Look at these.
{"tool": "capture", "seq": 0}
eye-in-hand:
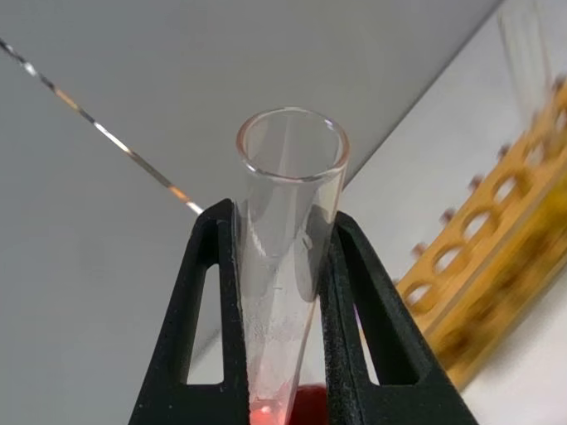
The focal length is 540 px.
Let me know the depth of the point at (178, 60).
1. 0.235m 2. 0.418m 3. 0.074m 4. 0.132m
2. 0.418m

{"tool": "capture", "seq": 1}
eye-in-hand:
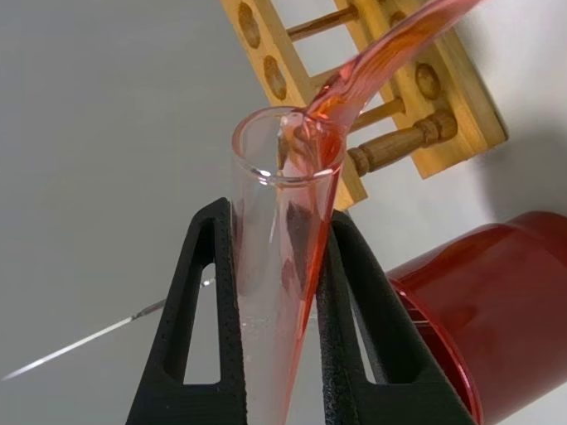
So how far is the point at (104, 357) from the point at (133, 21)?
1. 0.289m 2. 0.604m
1. 0.289m

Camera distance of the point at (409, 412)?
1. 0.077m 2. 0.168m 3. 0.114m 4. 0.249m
1. 0.077m

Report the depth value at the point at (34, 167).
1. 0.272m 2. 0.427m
2. 0.427m

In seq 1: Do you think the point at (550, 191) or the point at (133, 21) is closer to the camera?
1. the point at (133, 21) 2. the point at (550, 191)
2. the point at (550, 191)

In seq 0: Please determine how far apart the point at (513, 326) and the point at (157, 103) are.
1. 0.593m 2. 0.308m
2. 0.308m

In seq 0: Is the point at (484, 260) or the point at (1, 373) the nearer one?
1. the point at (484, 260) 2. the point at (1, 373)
1. the point at (484, 260)

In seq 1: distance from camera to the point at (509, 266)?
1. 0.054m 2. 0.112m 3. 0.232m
3. 0.232m

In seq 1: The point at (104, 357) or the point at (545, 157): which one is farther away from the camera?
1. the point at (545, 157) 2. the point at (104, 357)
2. the point at (104, 357)

